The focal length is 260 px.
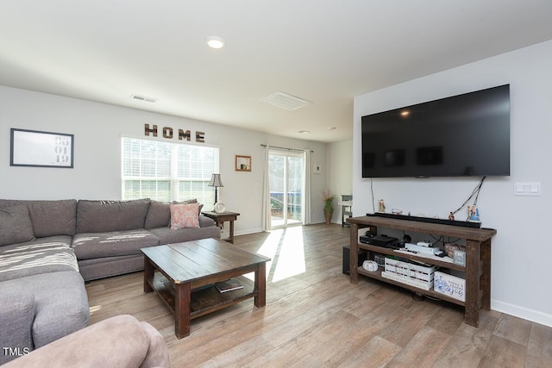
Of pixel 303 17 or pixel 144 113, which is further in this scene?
pixel 144 113

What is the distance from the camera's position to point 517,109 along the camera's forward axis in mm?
2256

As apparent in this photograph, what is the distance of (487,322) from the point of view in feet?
7.02

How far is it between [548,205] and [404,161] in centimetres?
118

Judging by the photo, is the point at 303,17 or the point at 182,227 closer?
the point at 303,17

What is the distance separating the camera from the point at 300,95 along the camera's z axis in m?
3.44

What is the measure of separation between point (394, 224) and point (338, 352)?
1.36m

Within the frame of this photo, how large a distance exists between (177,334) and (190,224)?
2.14m

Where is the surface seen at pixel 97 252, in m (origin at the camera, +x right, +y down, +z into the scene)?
(-2.05, 0.78, 2.93)

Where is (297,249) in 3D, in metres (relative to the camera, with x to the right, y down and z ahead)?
(0.38, 1.13, 4.40)

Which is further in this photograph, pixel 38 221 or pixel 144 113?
pixel 144 113

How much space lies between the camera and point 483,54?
2.36 metres

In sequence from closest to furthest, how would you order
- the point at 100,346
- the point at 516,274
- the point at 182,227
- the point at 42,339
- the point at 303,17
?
1. the point at 100,346
2. the point at 42,339
3. the point at 303,17
4. the point at 516,274
5. the point at 182,227

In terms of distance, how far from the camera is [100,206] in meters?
3.58

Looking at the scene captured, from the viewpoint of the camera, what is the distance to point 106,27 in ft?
6.47

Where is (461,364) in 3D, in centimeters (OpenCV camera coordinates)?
(120, 117, 164)

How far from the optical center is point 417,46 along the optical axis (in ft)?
7.29

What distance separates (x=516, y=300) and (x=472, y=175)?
115 cm

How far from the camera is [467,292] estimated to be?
2121mm

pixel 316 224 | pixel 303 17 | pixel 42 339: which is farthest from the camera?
pixel 316 224

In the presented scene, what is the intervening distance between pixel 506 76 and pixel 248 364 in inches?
126

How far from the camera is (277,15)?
72.1 inches

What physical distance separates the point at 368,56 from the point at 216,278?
2.42 meters
